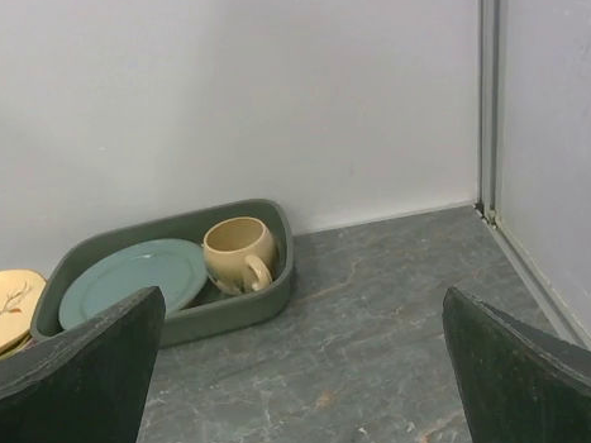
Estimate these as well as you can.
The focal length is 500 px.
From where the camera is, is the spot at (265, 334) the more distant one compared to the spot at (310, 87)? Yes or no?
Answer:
No.
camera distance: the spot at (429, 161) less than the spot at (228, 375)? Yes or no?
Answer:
No.
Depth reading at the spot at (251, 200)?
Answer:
~0.806 metres.
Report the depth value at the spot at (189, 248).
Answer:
~0.774 metres.
